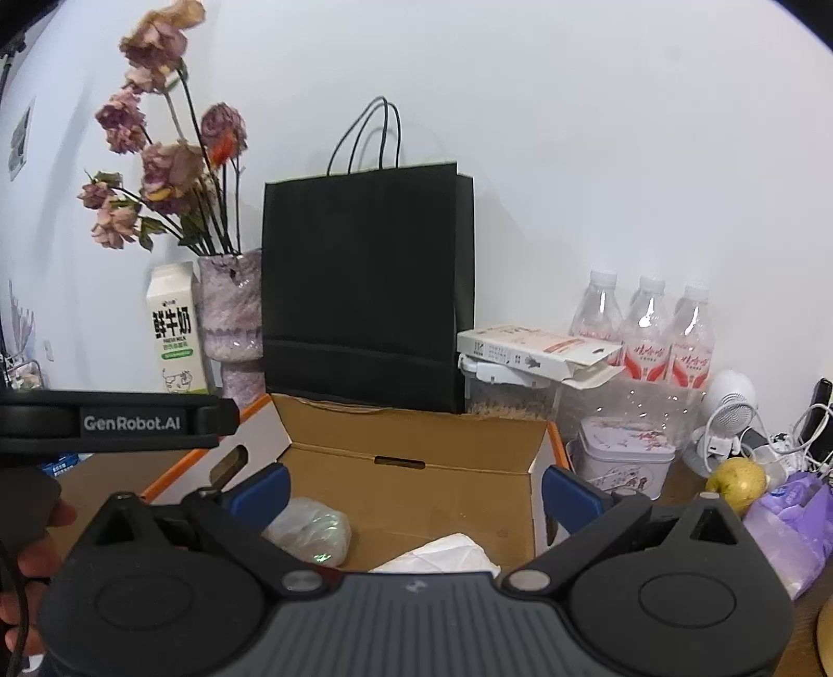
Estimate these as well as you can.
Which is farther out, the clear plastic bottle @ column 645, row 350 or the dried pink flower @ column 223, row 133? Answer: the clear plastic bottle
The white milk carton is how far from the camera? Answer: approx. 0.457 metres
